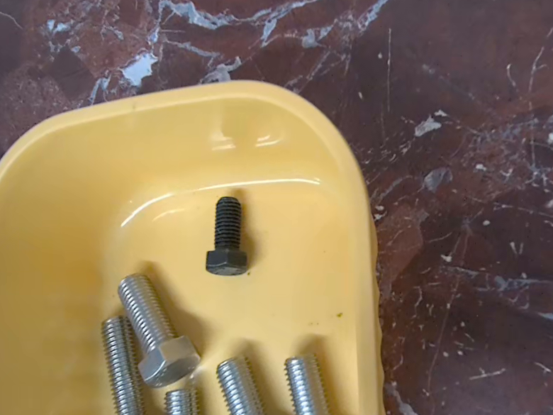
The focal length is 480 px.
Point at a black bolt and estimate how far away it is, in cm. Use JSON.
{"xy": [225, 263], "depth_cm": 21.1}
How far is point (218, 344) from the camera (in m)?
0.226
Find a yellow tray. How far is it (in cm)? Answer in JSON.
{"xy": [106, 186], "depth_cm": 22.5}
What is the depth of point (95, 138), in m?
0.190
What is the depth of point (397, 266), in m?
0.208
